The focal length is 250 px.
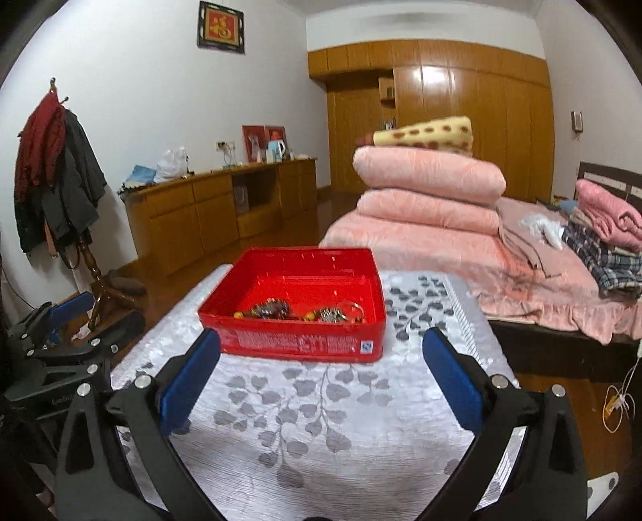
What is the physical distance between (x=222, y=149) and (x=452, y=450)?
2586 millimetres

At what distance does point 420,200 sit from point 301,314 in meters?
0.738

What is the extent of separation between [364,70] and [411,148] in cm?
292.6

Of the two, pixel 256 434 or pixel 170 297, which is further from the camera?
pixel 170 297

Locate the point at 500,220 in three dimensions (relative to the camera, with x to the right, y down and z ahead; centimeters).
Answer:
(74.3, -17.8, 81.8)

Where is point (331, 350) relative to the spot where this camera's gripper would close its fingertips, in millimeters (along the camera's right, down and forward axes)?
(10, 71, 160)

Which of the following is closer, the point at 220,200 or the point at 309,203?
the point at 220,200

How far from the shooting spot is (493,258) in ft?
2.265

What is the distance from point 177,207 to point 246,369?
1.522m

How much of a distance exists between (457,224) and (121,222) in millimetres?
2141

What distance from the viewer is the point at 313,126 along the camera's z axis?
338.2 cm

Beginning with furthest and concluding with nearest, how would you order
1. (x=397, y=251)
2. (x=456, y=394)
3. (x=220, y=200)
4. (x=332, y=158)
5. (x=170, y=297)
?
(x=332, y=158) → (x=220, y=200) → (x=170, y=297) → (x=397, y=251) → (x=456, y=394)

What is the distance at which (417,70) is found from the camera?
2318mm

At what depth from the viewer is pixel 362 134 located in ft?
11.410

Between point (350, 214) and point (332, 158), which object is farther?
point (332, 158)

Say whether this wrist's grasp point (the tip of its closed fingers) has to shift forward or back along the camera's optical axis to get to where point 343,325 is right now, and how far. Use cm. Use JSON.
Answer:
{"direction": "forward", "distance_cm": 14.1}

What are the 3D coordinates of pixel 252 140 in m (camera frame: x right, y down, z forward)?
(-0.778, -1.361, 2.422)

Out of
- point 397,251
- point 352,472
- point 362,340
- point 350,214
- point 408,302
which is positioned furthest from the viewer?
point 350,214

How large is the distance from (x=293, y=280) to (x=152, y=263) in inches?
58.53

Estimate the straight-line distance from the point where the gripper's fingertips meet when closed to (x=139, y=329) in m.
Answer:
0.126

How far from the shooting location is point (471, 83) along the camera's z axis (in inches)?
81.53

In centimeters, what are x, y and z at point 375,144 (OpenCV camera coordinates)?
(22.8, -50.9, 96.0)

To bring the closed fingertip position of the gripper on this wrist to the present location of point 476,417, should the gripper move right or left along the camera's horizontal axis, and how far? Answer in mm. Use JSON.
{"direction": "right", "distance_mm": 50}

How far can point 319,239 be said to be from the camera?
2063 millimetres

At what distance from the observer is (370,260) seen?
453 mm

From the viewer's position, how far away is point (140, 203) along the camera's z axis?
1242mm

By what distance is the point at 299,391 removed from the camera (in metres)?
0.261
